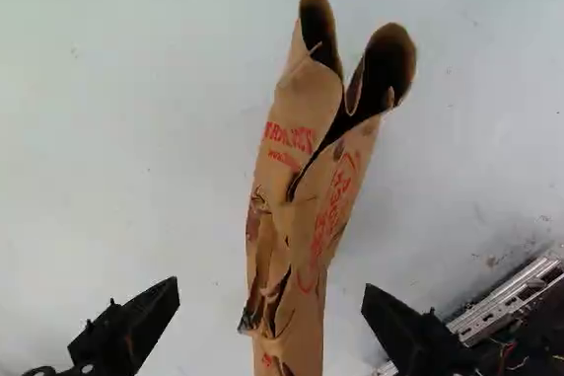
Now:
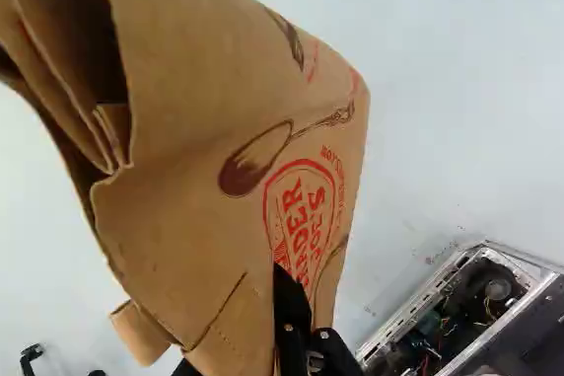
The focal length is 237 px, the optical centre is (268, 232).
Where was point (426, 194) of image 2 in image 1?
[516, 169]
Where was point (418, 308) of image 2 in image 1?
[475, 330]
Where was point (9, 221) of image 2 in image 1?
out of view
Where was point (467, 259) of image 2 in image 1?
[560, 272]
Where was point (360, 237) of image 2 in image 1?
[403, 229]
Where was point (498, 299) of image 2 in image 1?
out of view
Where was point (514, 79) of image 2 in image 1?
out of view
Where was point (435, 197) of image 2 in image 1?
[527, 174]
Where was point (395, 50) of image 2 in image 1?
out of view
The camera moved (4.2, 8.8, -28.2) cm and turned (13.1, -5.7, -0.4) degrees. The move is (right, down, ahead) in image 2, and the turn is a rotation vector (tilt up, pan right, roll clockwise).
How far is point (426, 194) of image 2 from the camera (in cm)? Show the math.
Same point in image 1: (516, 169)
Lens distortion: too large to triangulate
Estimated depth ≈ 66.6 cm
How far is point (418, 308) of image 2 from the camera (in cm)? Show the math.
Same point in image 1: (475, 330)
Lens distortion: small
Corrected for the turn = (475, 330) rotated by (-13.1, 5.7, 0.4) degrees = (556, 420)
Parallax in x = 556 − 418 = 138 px
Pixels from centre = 556 − 268 = 288 px
Depth = (focal length × move right − pixels from centre × move ahead) / parallax = (237 × 4.2 − 288 × (-28.2)) / 138 = (995.4 − (-8121.6)) / 138 = 9117 / 138 = 66.1 cm
